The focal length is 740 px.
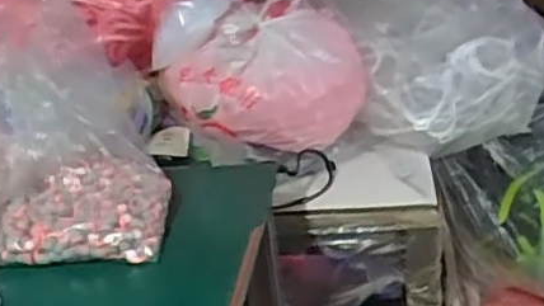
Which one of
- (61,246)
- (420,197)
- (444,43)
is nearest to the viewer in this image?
(61,246)

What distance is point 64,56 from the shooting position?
2.408 ft

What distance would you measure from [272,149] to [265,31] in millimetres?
146

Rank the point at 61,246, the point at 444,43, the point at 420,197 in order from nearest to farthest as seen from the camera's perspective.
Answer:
the point at 61,246 → the point at 420,197 → the point at 444,43

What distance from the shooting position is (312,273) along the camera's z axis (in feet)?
2.98

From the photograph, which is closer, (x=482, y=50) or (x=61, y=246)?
(x=61, y=246)

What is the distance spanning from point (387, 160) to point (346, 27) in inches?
7.34

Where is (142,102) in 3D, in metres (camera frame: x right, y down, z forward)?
(-0.161, -0.063, 0.924)

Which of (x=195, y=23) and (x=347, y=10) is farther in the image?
(x=347, y=10)

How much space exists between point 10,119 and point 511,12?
71.4 cm

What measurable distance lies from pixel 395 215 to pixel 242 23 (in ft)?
0.99

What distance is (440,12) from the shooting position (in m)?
1.02

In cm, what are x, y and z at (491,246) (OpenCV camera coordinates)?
(28.6, 12.3, 95.8)

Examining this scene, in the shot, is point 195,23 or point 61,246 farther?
point 195,23

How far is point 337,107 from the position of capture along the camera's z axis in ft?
3.02

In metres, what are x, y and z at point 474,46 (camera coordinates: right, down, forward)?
(0.257, -0.135, 0.943)

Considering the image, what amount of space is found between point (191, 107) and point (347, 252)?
0.845 ft

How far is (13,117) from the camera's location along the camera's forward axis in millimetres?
706

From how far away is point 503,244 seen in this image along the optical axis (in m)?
0.95

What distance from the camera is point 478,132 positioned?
956mm

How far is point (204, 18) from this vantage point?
0.92 meters

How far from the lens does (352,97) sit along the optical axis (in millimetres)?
934

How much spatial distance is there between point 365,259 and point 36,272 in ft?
1.31
